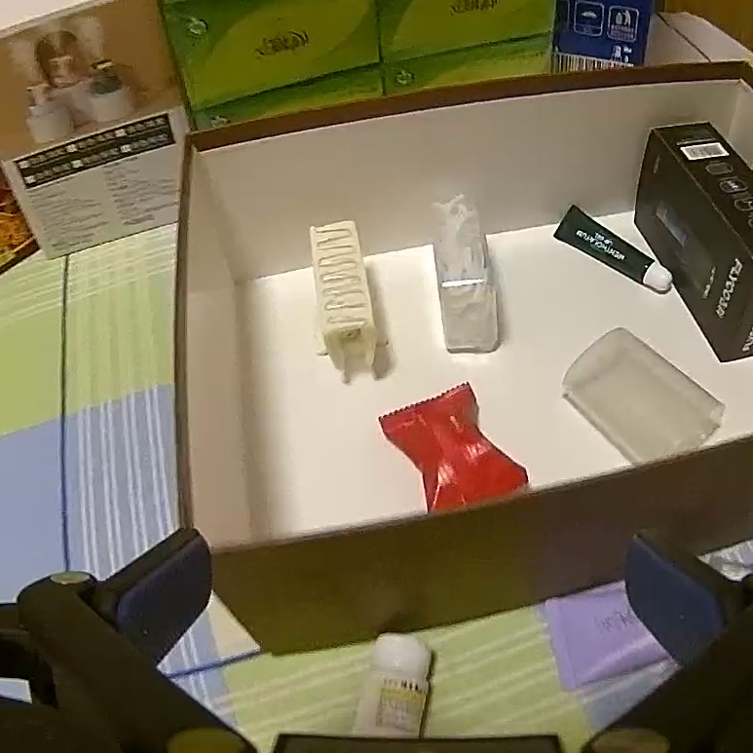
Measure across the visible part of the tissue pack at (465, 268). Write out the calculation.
True span ≈ 9.3 cm
Opposite edges: (458, 196), (475, 354)
Span in the image = √((475 − 458)² + (354 − 196)²) = 159 px
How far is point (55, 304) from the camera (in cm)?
45.6
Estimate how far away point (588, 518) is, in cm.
25.1
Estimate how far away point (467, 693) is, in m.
0.299
